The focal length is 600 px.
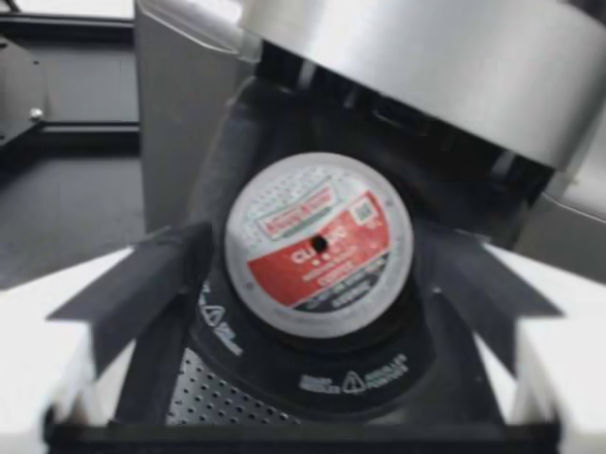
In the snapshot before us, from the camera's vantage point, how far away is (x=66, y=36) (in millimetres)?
605

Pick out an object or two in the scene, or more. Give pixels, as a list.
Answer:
- capsule (318, 244)

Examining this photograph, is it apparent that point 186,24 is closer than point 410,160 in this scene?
No

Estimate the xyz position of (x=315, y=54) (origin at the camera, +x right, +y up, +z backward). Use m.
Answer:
(0.003, 0.040, -0.134)

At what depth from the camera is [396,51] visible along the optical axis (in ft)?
0.424

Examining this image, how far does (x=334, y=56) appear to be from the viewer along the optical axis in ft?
0.436

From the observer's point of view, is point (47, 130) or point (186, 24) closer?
point (186, 24)

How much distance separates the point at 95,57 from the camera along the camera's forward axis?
0.603 m

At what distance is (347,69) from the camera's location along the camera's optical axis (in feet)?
0.434

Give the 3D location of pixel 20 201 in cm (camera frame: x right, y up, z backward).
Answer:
(-22.4, 2.7, -48.2)

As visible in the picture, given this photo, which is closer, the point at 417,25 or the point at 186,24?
the point at 417,25

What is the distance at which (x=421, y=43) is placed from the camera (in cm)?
12.8

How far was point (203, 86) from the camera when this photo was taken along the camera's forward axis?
240mm

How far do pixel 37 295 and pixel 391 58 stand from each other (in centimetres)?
8.7

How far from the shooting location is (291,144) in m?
0.169

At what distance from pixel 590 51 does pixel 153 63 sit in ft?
0.559

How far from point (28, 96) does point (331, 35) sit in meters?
0.463
